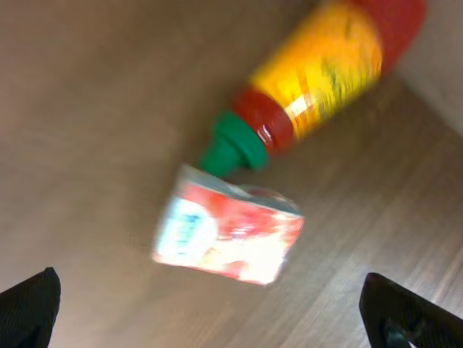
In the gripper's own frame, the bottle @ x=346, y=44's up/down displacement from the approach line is 6.4 cm up.
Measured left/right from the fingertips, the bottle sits 7.9 cm right.
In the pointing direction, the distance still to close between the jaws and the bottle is 12.4 cm.
